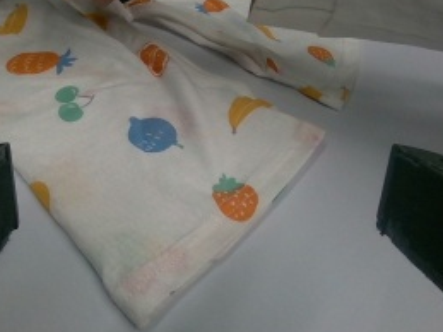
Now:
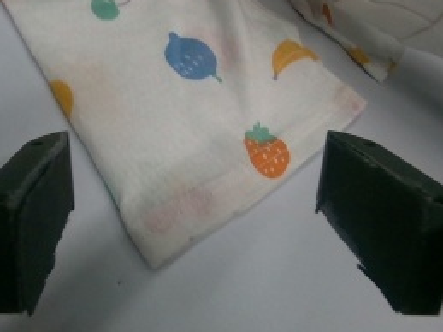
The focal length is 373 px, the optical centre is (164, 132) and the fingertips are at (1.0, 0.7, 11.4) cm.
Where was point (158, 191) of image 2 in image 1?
[136, 256]
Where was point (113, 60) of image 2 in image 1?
[83, 153]
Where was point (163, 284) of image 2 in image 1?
out of view
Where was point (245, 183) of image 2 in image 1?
[218, 232]
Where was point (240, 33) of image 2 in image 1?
[192, 102]
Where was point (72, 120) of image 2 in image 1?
[52, 212]
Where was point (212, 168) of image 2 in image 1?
[185, 225]
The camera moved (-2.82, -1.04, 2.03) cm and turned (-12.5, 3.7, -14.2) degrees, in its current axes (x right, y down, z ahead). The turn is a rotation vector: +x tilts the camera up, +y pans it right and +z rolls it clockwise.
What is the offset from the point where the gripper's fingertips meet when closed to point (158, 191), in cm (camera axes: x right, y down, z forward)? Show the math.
In image 1: (136, 256)
Lens distortion: small
With the camera's turn undone = (136, 256) rotated by (12.5, -3.7, 14.2) degrees = (95, 159)
Parallax in x = 95 - 158 = -63 px
Pixels from centre = 95 - 164 = -69 px
Depth = (focal length * move right - pixels from centre * move ahead) / parallax = (373 * (-2.82) - (-69) * 2.03) / (-63) = (-1051.86 - (-140.07)) / (-63) = -911.79 / (-63) = 14.5 cm
Right of the camera = (x - centre x) * depth / focal length = (158 - 164) * 14.5 / 373 = -0.2 cm
Down from the camera = (y - centre y) * depth / focal length = (191 - 132) * 14.5 / 373 = 2.3 cm
Offset = (right, down, depth) - fingertips = (-0.2, 2.3, 14.5) - (1.0, 0.7, 11.4) = (-1.2, 1.6, 3.1) cm
Between the fingers? no
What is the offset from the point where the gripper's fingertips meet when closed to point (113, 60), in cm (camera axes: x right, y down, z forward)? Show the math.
In image 1: (83, 153)
Lens distortion: small
With the camera's turn undone = (83, 153) rotated by (12.5, -3.7, 14.2) degrees = (63, 47)
Parallax in x = 63 - 113 = -50 px
Pixels from centre = 63 - 164 = -101 px
Depth = (focal length * move right - pixels from centre * move ahead) / parallax = (373 * (-2.82) - (-101) * 2.03) / (-50) = (-1051.86 - (-205.03)) / (-50) = -846.83 / (-50) = 16.9 cm
Right of the camera = (x - centre x) * depth / focal length = (113 - 164) * 16.9 / 373 = -2.3 cm
Down from the camera = (y - centre y) * depth / focal length = (60 - 132) * 16.9 / 373 = -3.3 cm
Offset = (right, down, depth) - fingertips = (-2.3, -3.3, 16.9) - (1.0, 0.7, 11.4) = (-3.3, -4.0, 5.5) cm
Between the fingers? no
